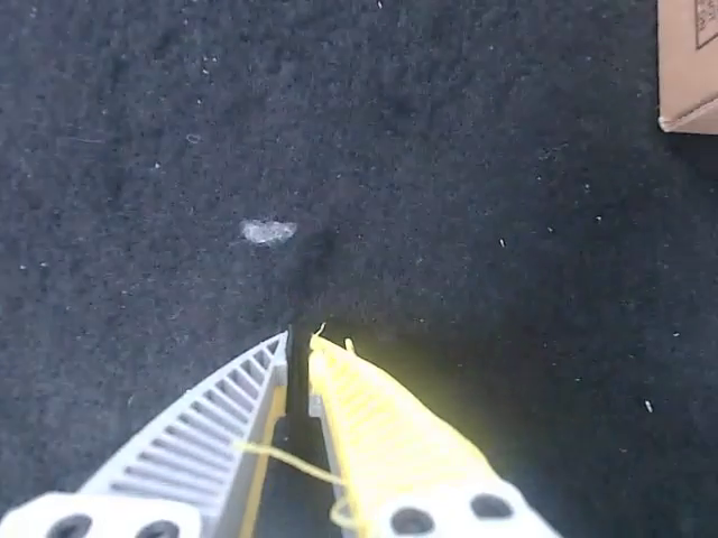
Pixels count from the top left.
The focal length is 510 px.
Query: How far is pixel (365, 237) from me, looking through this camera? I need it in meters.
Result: around 0.145 m
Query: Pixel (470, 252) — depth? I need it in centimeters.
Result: around 14.4 cm
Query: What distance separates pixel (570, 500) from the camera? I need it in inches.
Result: around 5.2 in
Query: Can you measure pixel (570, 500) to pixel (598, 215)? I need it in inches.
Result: around 3.1 in
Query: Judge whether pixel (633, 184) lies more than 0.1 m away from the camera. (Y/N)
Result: Y
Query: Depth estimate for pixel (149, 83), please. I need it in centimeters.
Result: around 14.6 cm
